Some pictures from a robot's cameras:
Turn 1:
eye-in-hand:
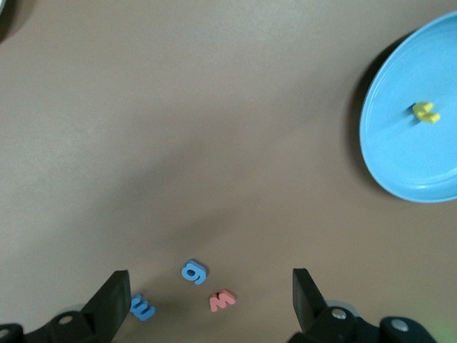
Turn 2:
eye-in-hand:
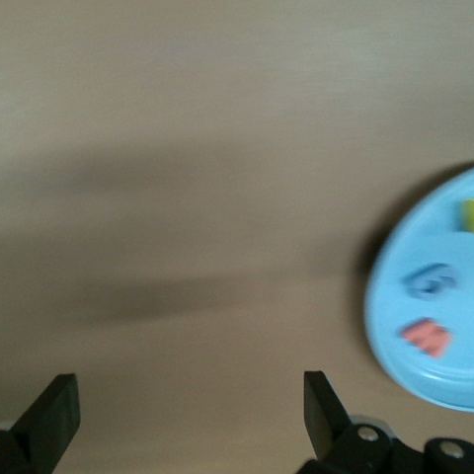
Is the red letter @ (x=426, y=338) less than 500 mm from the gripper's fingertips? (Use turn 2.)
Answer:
Yes.
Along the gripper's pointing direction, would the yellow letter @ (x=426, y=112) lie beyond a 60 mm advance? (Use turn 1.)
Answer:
Yes.
